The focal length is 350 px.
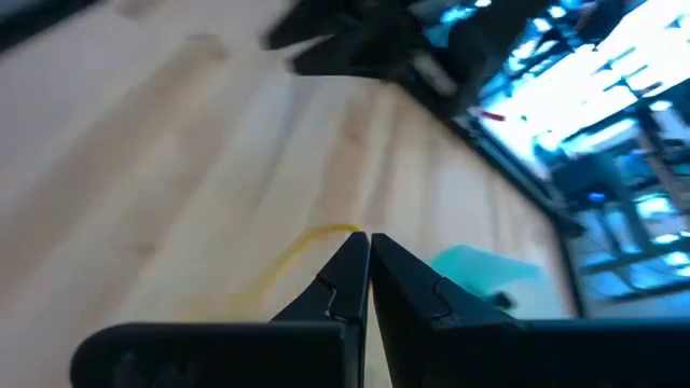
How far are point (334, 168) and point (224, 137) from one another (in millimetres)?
115

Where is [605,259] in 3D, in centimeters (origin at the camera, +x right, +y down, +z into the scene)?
(225.1, 57.2, 298.2)

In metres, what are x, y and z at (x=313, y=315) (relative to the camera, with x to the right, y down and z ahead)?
(-0.005, 0.021, 0.060)

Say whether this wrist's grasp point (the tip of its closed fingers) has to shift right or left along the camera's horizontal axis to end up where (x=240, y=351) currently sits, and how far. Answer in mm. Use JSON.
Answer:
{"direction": "left", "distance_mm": 20}

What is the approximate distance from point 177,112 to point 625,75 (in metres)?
4.451

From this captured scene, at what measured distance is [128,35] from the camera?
11.06 inches

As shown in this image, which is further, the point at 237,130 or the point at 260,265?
the point at 237,130

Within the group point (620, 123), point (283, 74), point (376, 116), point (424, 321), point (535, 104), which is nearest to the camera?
point (424, 321)

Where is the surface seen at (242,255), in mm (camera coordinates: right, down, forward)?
(-73, 46, 255)

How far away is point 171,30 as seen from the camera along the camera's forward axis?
311 mm

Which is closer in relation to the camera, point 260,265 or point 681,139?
point 260,265

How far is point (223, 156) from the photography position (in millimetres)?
284

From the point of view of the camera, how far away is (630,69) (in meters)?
3.426

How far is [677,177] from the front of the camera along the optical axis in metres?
2.885

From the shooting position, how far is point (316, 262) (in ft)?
0.962

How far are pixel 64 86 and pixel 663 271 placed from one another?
3.861m

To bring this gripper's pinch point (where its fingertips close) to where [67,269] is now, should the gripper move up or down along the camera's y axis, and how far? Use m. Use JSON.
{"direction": "down", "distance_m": 0.024}

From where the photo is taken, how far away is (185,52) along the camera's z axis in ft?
1.013

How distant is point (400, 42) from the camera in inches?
8.87

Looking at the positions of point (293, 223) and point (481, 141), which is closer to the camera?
point (293, 223)

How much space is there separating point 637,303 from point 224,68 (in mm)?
3866

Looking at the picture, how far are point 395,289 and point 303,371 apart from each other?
48 millimetres

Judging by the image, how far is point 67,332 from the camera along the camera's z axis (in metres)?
0.177

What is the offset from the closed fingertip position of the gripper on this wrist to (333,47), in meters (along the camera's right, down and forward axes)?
(-0.016, -0.110, 0.112)

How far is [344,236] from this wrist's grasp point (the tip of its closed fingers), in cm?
21.9

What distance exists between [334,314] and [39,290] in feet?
0.640

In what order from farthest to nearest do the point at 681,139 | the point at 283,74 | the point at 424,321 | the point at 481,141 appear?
1. the point at 681,139
2. the point at 481,141
3. the point at 283,74
4. the point at 424,321
